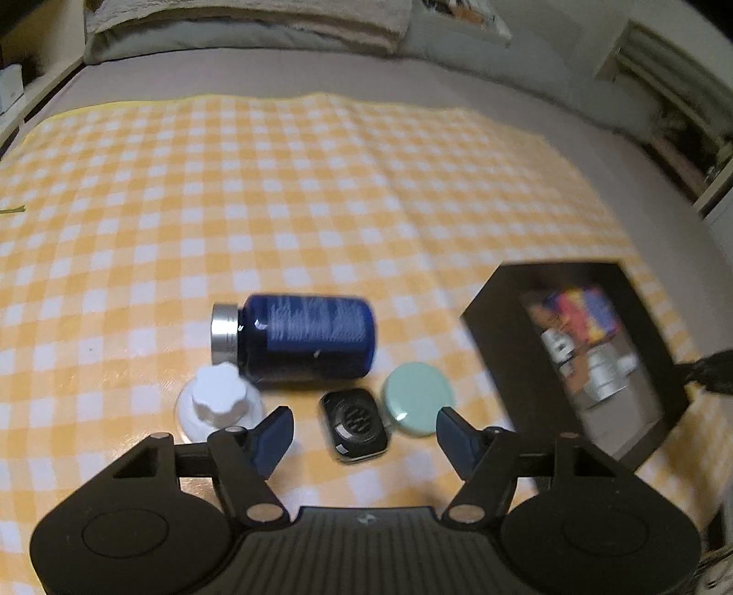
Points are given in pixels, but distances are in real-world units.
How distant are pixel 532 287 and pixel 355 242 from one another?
15.9cm

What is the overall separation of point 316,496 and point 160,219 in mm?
244

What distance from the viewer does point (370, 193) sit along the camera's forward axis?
1.083 feet

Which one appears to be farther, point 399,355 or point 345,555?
point 399,355

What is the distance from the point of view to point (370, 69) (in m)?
0.554

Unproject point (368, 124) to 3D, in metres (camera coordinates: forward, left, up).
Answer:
(0.410, -0.003, 0.290)

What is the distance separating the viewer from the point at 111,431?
0.489 feet

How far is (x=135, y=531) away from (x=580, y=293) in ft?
1.260

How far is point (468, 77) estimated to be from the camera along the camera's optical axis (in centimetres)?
71.0

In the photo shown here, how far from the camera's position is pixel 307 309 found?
0.182m

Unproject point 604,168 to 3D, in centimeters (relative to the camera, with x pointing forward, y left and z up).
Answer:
(65.4, -62.3, 43.2)

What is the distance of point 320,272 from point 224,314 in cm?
10.8

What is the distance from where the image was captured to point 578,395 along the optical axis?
25.5cm

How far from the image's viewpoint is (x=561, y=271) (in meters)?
0.268

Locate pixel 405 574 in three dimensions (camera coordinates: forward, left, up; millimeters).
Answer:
(45, -6, -39)

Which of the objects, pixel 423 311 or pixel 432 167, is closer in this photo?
pixel 423 311

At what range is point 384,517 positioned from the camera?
6.0cm

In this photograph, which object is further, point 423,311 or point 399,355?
point 423,311

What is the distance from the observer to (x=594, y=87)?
2.661 ft

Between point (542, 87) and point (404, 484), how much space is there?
120.7 cm

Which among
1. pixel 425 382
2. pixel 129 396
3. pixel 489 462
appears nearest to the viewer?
pixel 489 462

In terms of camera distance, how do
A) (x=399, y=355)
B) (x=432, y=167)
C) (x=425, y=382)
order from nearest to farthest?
(x=425, y=382), (x=399, y=355), (x=432, y=167)

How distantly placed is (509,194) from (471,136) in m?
0.143
